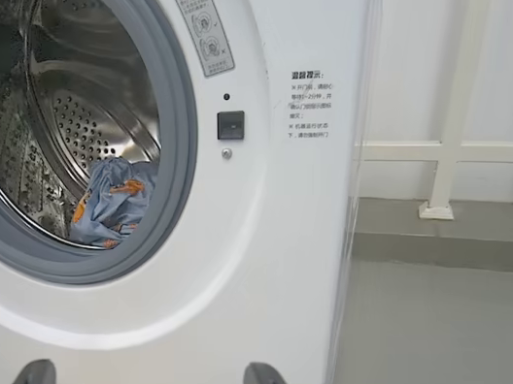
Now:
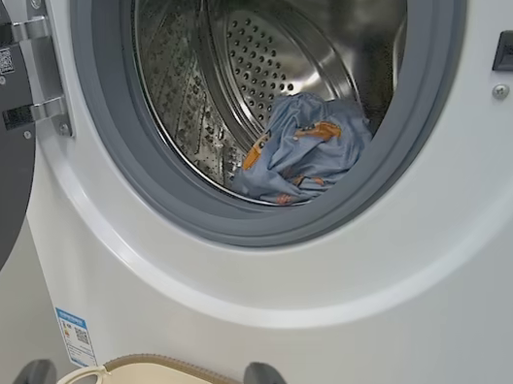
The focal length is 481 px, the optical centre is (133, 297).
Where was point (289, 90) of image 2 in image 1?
[112, 154]
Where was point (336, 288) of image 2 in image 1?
[153, 309]
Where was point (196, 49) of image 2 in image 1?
[29, 123]
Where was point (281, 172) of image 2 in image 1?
[103, 221]
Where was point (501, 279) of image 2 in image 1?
[255, 285]
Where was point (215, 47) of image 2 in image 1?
[45, 120]
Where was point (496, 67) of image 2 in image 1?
[220, 137]
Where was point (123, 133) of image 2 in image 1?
out of view
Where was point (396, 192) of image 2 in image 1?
[178, 229]
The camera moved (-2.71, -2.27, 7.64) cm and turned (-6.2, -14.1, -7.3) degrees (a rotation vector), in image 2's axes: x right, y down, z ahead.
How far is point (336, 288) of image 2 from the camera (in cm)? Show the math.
Match in image 1: (153, 309)
Lens distortion: small
Without the rotation = (153, 309) rotated by (6.2, 14.1, 7.3) degrees = (277, 267)
Parallax in x = 277 - 336 = -59 px
Pixels from centre = 277 - 133 = 144 px
Depth = (focal length · move right - pixels from centre · move ahead) / parallax = (481 · (-2.71) - 144 · 7.64) / (-59) = (-1303.51 - 1100.16) / (-59) = -2403.67 / (-59) = 40.7 cm
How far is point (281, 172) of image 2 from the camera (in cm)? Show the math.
Match in image 1: (103, 221)
Lens distortion: small
Without the rotation = (103, 221) rotated by (6.2, 14.1, 7.3) degrees = (237, 169)
Parallax in x = 237 - 281 = -44 px
Pixels from centre = 237 - 133 = 104 px
Depth = (focal length · move right - pixels from centre · move ahead) / parallax = (481 · (-2.71) - 104 · 7.64) / (-44) = (-1303.51 - 794.56) / (-44) = -2098.07 / (-44) = 47.7 cm
